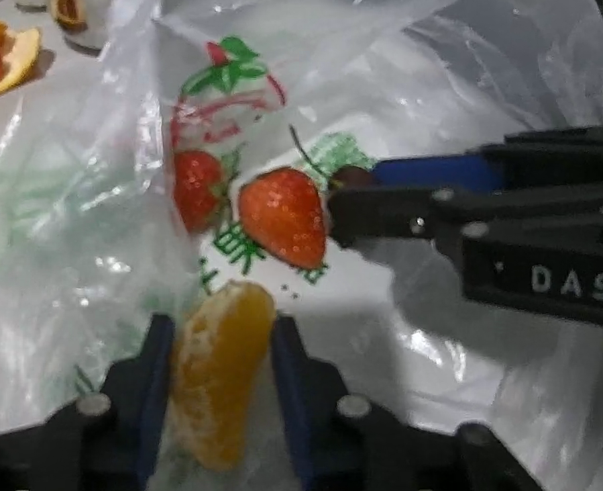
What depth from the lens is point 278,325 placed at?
11.4cm

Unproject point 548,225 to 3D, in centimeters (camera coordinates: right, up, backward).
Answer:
(5.8, 0.4, -8.3)

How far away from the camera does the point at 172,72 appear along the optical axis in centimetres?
12.5

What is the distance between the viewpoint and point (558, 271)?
7.5 centimetres

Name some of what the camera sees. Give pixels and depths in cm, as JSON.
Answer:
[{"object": "orange segment", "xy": [224, 377], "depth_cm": 10.1}, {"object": "printed plastic bag", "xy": [392, 76], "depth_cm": 21.1}]

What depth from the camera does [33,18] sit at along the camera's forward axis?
29.8 centimetres

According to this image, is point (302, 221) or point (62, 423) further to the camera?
point (302, 221)

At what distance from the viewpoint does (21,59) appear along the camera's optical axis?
0.700 ft

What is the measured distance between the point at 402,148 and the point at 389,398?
13.3cm

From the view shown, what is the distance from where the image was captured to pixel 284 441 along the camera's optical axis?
12.5 cm

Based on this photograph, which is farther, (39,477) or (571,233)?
(571,233)

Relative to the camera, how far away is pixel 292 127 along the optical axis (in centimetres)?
20.4

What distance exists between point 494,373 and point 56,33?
0.391m

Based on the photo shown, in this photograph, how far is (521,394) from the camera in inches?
5.63

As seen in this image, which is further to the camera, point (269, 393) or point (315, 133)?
point (315, 133)

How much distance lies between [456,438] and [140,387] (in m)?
0.067

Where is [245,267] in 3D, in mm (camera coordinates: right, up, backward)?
(-22, -9, -161)
